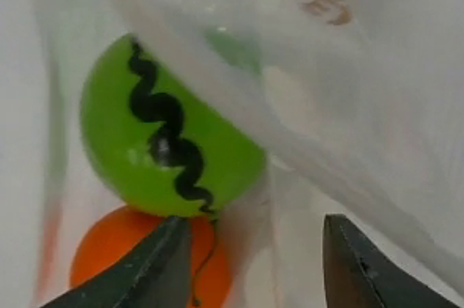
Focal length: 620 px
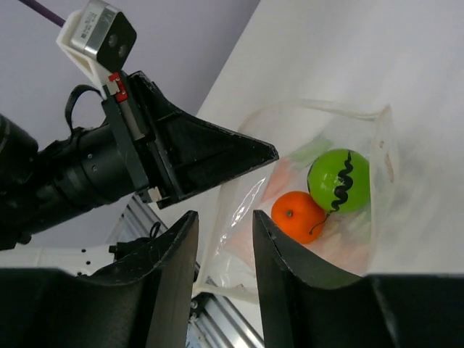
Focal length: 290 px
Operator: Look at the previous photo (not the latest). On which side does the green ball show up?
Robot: left
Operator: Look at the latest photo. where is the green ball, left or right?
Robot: right
